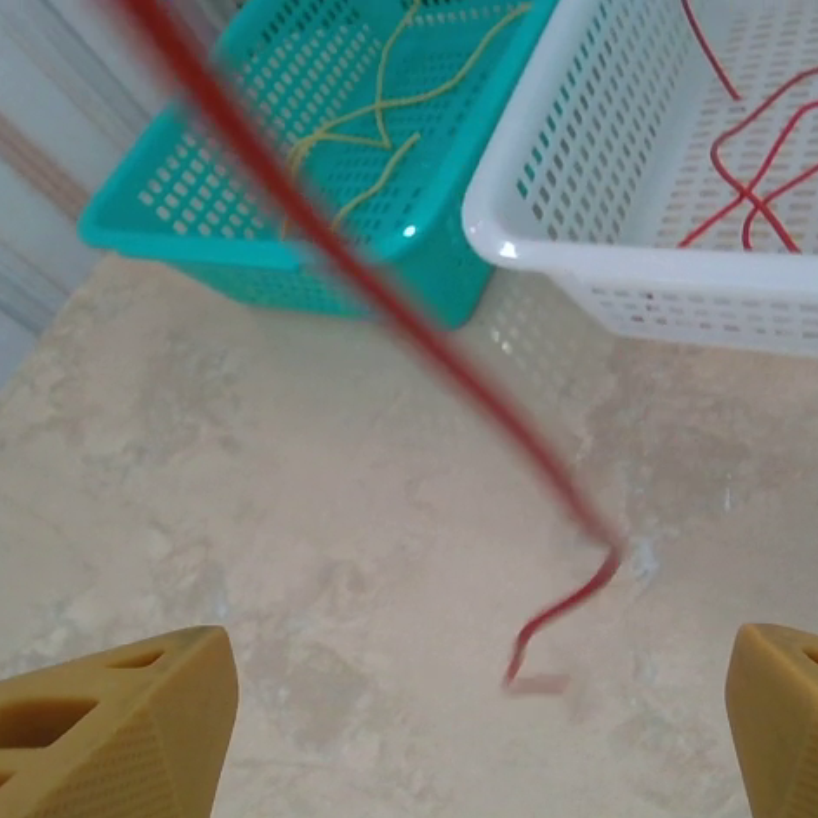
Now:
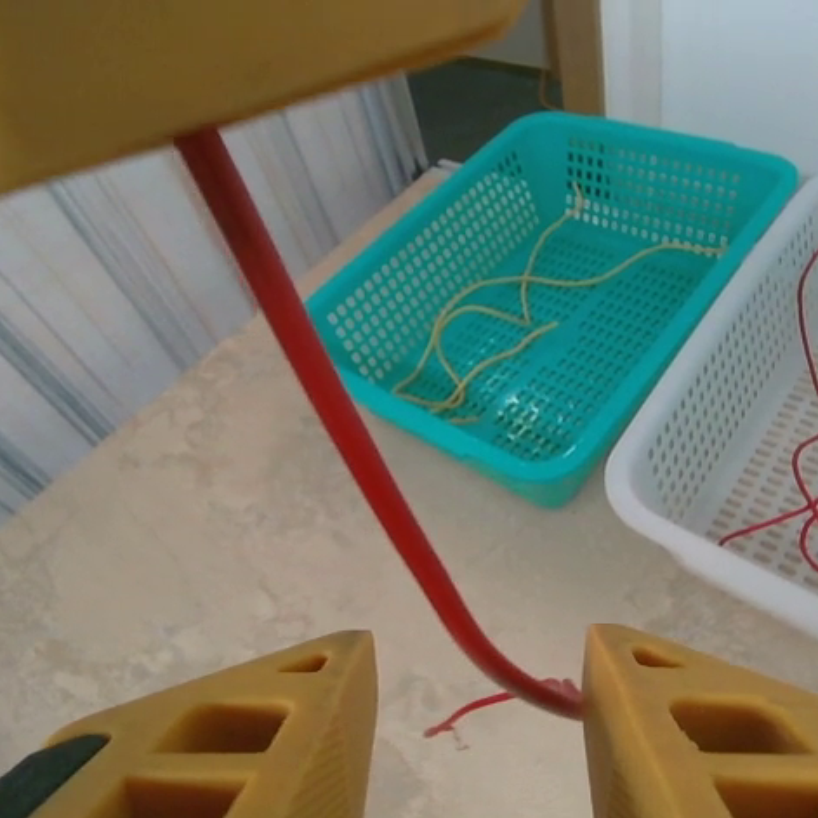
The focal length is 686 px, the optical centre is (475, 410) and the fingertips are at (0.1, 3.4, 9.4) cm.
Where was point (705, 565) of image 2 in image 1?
[607, 269]
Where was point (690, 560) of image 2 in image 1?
[589, 273]
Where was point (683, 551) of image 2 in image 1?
[578, 268]
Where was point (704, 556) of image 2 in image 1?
[610, 264]
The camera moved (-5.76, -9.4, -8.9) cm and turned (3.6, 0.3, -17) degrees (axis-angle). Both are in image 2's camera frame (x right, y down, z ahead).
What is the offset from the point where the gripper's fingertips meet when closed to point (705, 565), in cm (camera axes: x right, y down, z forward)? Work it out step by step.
In image 1: (607, 269)
Lens distortion: small
Corrected for the turn = (607, 269) rotated by (-3.6, -0.3, 17) degrees = (631, 356)
Disparity in y = 356 - 565 = -209 px
Pixels from centre = 356 - 410 = -54 px
Depth = (focal length * move down - pixels from centre * move ahead) / disparity = (686 * (-9.4) - (-54) * (-8.9)) / (-209) = (-6448.4 - 480.6) / (-209) = -6929 / (-209) = 33.2 cm
Right of the camera = (x - centre x) * depth / focal length = (705 - 475) * 33.2 / 686 = 11.1 cm
Down from the camera = (y - centre y) * depth / focal length = (565 - 410) * 33.2 / 686 = 7.5 cm
Offset = (right, down, depth) - fingertips = (11.1, 7.5, 33.2) - (0.1, 3.4, 9.4) = (11.0, 4.1, 23.8) cm
Would closing now pinch that exact spot? no
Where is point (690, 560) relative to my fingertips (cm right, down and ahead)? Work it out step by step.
In image 1: (589, 273)
Lens distortion: small
Corrected for the turn = (589, 273) rotated by (-3.6, -0.3, 17) degrees = (613, 355)
Disparity in y = 355 - 560 = -205 px
Pixels from centre = 355 - 410 = -55 px
Depth = (focal length * move down - pixels from centre * move ahead) / disparity = (686 * (-9.4) - (-55) * (-8.9)) / (-205) = (-6448.4 - 489.5) / (-205) = -6937.9 / (-205) = 33.8 cm
Right of the camera = (x - centre x) * depth / focal length = (690 - 475) * 33.8 / 686 = 10.6 cm
Down from the camera = (y - centre y) * depth / focal length = (560 - 410) * 33.8 / 686 = 7.4 cm
Offset = (right, down, depth) - fingertips = (10.6, 7.4, 33.8) - (0.1, 3.4, 9.4) = (10.5, 4.0, 24.4) cm
Would closing now pinch that exact spot? no
